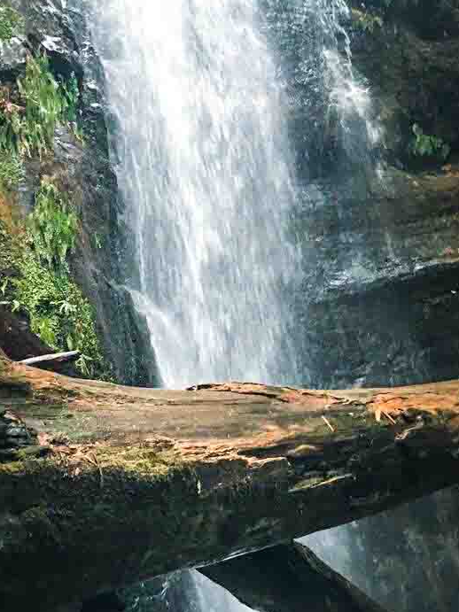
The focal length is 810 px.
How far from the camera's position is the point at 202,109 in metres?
9.43

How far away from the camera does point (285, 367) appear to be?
833cm

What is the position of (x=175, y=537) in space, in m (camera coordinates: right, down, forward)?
(-0.19, 0.81, 2.96)

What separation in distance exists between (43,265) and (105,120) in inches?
110

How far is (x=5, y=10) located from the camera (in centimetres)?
719

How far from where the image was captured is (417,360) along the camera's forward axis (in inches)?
330

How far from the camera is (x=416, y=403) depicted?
370cm

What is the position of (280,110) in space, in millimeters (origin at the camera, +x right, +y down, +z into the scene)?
(614, -2365, 9640)

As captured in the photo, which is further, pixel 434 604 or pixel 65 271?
pixel 434 604

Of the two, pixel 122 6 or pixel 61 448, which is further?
pixel 122 6

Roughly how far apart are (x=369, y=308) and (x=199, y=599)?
3.33m

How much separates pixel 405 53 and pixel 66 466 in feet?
29.0

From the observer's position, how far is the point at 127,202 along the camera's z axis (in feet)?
26.8

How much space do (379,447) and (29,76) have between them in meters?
4.86

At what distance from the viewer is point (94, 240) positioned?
6927 mm

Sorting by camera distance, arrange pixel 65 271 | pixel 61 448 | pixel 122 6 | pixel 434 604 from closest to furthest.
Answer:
pixel 61 448, pixel 65 271, pixel 434 604, pixel 122 6

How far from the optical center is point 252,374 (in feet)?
26.7

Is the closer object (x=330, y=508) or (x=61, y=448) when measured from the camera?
(x=61, y=448)

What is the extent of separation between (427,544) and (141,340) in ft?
11.3

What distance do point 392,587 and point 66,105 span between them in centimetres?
540

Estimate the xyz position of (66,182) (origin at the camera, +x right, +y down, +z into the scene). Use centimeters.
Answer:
(-134, -102, 676)

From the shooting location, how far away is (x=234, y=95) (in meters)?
9.65

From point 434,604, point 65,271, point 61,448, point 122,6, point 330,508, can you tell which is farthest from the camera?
point 122,6
